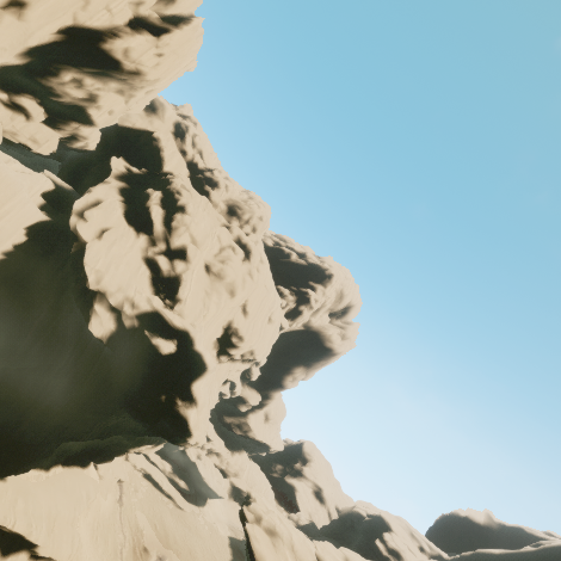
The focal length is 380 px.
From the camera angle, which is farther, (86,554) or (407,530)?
(407,530)

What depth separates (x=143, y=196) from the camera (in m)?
39.6

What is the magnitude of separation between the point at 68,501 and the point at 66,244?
2516 cm

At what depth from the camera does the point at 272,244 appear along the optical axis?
65.0 m

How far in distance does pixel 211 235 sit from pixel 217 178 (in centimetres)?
1408

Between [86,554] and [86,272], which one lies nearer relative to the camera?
[86,272]

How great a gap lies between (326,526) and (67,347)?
199 ft

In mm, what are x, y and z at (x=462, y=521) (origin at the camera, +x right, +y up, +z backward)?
(34195, -45807, -73703)

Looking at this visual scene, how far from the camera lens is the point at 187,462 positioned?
201 feet

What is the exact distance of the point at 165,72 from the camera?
1296 inches

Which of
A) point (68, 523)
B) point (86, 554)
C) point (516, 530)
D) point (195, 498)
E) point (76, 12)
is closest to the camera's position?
point (76, 12)

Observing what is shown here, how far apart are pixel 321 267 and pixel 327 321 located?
12.0 m

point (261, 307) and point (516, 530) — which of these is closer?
point (261, 307)

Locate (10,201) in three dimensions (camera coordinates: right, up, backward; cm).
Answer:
(-1779, 518, -2387)

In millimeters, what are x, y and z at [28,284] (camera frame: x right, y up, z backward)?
(-18834, -341, -26899)

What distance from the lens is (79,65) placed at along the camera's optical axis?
30.4m

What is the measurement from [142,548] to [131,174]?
43054 mm

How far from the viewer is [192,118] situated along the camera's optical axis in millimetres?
67063

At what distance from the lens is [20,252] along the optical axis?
26651mm

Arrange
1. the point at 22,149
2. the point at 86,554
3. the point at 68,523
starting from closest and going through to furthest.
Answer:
the point at 68,523 < the point at 86,554 < the point at 22,149

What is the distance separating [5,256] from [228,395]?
148 ft

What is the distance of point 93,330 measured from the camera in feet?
86.2

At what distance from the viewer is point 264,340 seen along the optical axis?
44.4m
